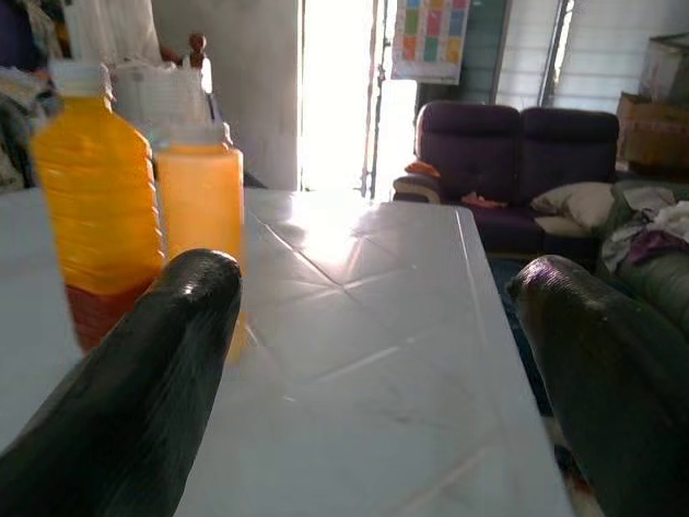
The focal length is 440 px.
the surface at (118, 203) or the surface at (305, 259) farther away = The surface at (305, 259).
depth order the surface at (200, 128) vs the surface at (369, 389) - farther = The surface at (369, 389).
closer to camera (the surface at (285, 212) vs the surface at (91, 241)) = The surface at (91, 241).
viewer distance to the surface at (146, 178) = 28.2 cm.
